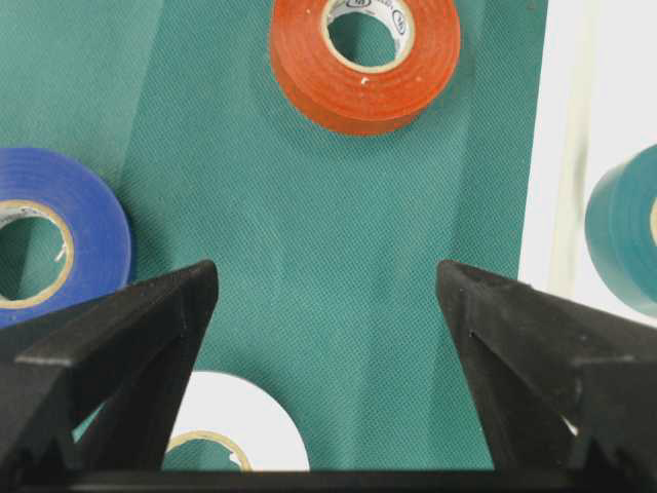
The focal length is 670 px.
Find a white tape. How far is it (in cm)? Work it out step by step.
Position in the image: (257, 422)
Opposite edges: (236, 464), (256, 386)
Size in pixels = sqrt((256 - 236)^2 + (464 - 386)^2) = 81 px
Physical size ≈ 2.8 cm
Distance from the camera = focal length * physical size / size in pixels = 670 * 2.8 / 81 = 23.2 cm
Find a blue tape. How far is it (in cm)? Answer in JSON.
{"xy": [91, 226], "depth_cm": 23.1}
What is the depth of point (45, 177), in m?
0.231
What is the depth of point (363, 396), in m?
0.254
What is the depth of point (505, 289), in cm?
12.4
